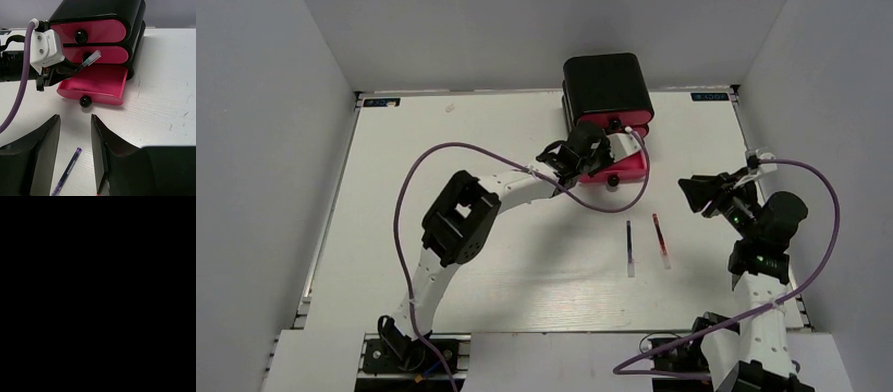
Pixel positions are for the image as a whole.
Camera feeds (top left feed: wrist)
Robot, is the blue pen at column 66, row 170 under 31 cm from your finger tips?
Yes.
